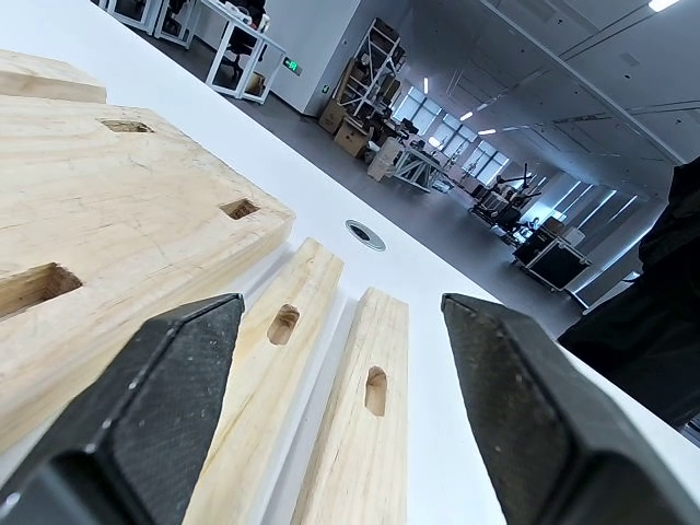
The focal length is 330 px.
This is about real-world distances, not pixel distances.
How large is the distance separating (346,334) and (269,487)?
10.9 cm

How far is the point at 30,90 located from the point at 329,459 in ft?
0.89

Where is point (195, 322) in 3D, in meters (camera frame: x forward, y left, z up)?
(0.074, 0.033, -0.008)

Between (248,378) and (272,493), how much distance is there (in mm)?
42

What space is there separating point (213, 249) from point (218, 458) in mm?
98

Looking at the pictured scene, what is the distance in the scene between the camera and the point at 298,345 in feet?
0.50

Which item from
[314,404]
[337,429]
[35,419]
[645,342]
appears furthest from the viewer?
[645,342]

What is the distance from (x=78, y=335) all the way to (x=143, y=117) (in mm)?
203

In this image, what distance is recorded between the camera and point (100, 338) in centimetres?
10.1

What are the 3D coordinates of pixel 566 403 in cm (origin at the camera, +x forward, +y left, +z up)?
(5.5, -3.6, -1.9)

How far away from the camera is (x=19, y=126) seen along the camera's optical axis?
5.91 inches

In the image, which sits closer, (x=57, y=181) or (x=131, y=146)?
(x=57, y=181)

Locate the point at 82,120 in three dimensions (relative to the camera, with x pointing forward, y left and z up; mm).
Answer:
(185, 146, 91)

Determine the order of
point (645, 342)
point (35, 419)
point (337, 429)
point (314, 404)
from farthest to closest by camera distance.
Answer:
point (645, 342)
point (314, 404)
point (337, 429)
point (35, 419)

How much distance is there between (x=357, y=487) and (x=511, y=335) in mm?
82

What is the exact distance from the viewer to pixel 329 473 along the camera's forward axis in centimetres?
11.4

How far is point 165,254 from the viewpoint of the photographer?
142mm

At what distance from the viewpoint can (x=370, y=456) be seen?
5.04 inches

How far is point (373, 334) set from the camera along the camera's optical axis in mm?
198

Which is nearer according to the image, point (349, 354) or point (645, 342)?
point (349, 354)

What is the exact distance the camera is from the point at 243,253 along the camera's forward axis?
186 millimetres

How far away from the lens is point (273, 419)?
0.388ft
